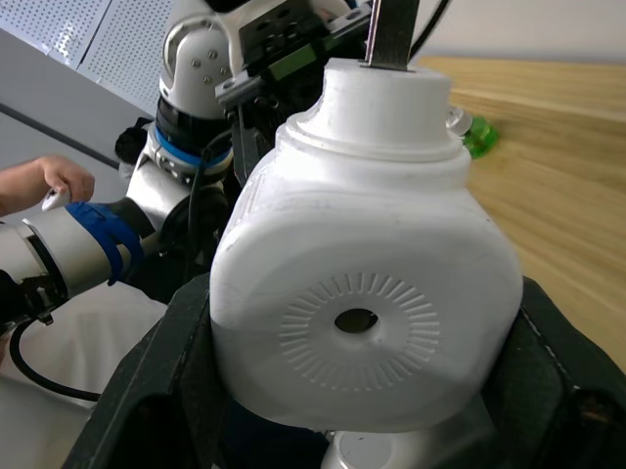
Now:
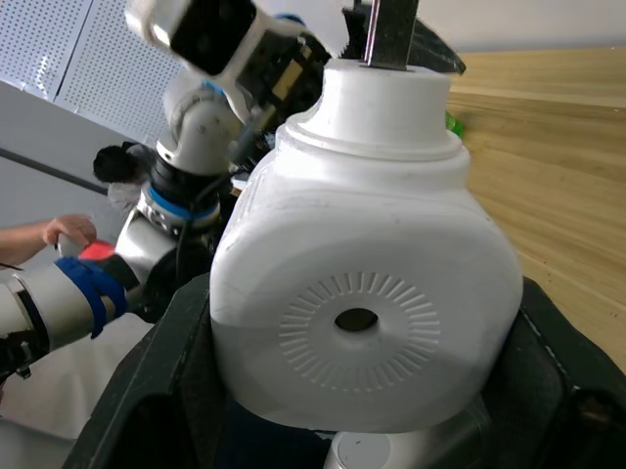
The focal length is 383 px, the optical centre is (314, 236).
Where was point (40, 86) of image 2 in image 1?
[65, 52]
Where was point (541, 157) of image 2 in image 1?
[577, 173]
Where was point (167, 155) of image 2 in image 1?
moved
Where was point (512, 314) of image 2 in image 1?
on the gripper
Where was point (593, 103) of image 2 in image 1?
out of view
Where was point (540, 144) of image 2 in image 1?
[578, 159]
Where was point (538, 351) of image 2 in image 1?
on the gripper
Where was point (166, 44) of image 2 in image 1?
moved
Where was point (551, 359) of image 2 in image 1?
on the gripper
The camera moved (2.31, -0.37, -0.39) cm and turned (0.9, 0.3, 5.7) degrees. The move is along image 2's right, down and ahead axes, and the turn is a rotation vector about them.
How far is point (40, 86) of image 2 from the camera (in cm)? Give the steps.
Match in image 1: (65, 52)
Lens distortion: small
With the camera's turn undone = (65, 52) rotated by (-0.9, -0.3, -5.7) degrees = (47, 84)
Shift in x = 47 - 40 = 7 px, too small to triangulate
Depth ≈ 111.5 cm
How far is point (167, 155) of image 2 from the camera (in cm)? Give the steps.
Match in image 1: it moved, so can't triangulate
Depth ≈ 29.0 cm
